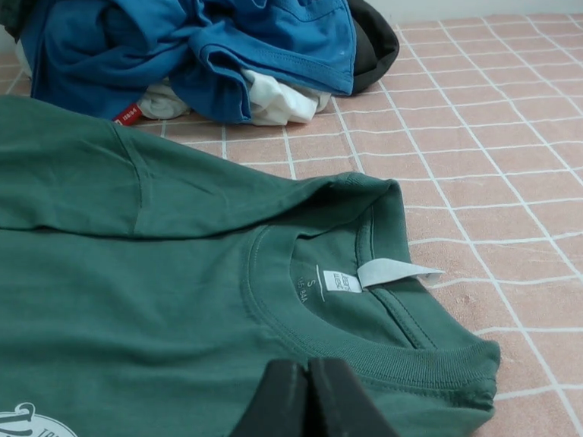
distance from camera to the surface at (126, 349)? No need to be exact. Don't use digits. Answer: Thirty-four centimetres.
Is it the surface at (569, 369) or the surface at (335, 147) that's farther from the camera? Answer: The surface at (335, 147).
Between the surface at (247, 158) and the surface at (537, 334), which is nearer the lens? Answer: The surface at (537, 334).
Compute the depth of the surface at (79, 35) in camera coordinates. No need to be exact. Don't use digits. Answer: Fifty-one centimetres.
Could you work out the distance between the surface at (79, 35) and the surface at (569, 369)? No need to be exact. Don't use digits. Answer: Forty centimetres.
